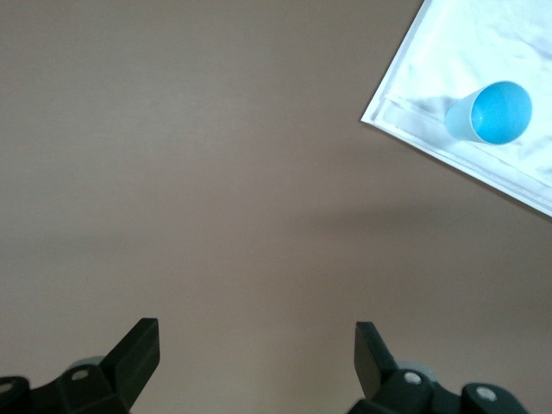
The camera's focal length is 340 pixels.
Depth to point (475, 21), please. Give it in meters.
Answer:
0.455
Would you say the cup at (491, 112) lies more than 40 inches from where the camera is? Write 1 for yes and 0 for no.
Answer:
0
